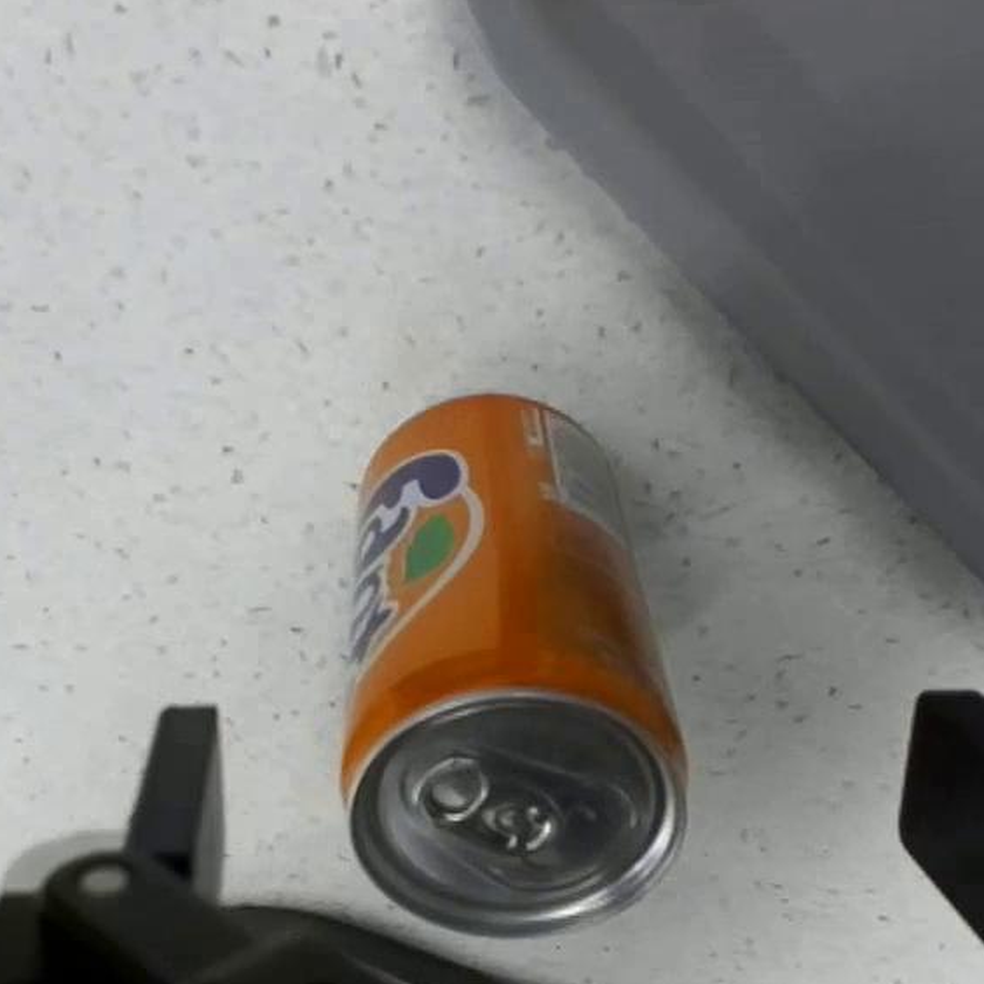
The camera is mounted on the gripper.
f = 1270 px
The real width of the Fanta at (515, 628) is roughly 0.053 metres.
The counter at (35, 430) has a depth from the camera of 0.285 metres.
